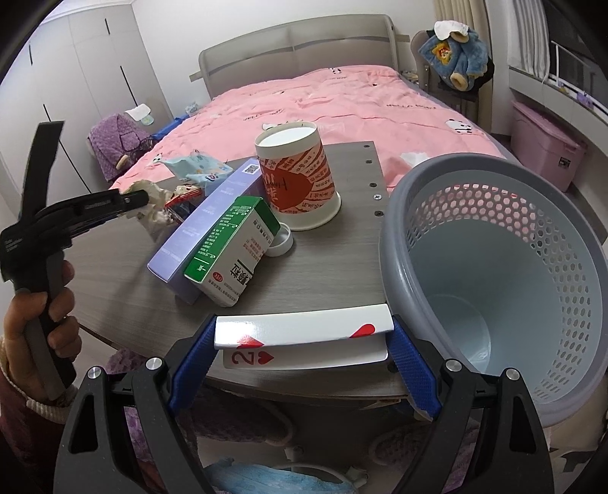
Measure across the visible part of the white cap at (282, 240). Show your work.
Real size ≈ 3.0 cm
Endpoints: (275, 257), (289, 227)
Size in the image = √((289 − 275)² + (257 − 227)²) = 33 px
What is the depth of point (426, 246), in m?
0.26
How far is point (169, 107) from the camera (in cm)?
206.1
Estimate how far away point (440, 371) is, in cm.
6.6
